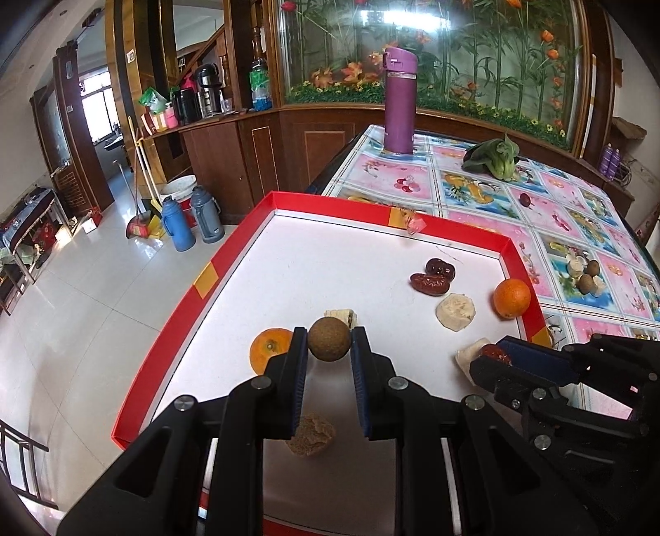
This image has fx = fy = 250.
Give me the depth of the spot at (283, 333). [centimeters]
I'd say 13.7 cm.
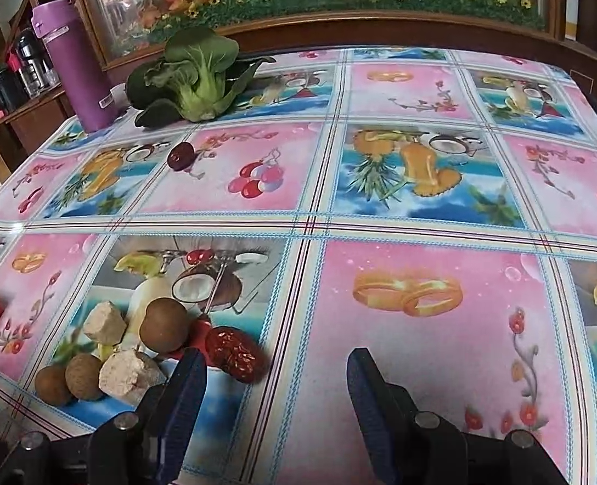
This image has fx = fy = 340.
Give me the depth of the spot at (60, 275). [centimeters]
I'd say 19.9 cm.
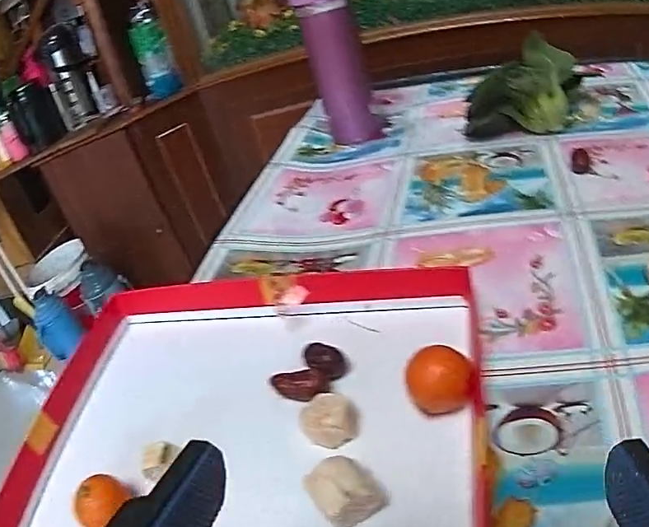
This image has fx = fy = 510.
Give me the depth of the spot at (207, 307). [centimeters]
I'd say 35.0 cm.
